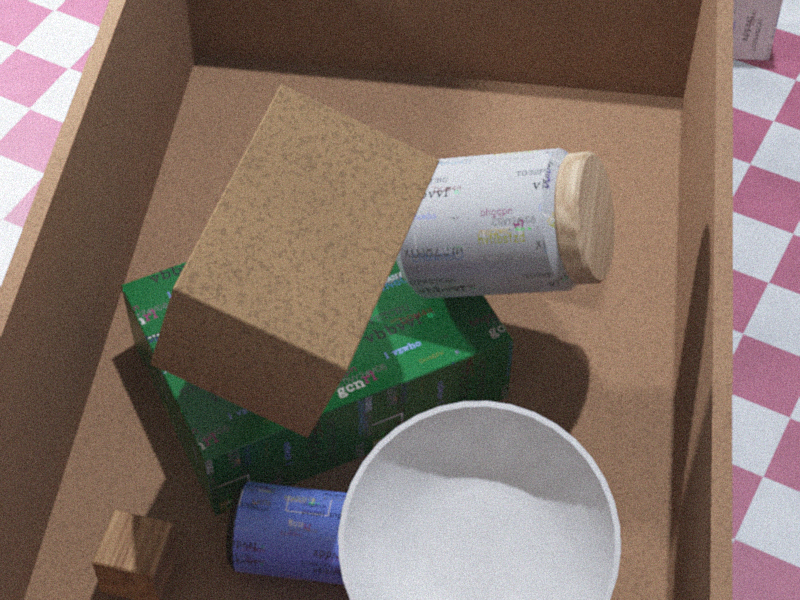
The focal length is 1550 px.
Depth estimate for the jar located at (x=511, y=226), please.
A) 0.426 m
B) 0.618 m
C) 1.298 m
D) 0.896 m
D
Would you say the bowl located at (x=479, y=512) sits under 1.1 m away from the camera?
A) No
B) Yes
B
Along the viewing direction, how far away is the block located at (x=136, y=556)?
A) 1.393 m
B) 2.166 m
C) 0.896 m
C
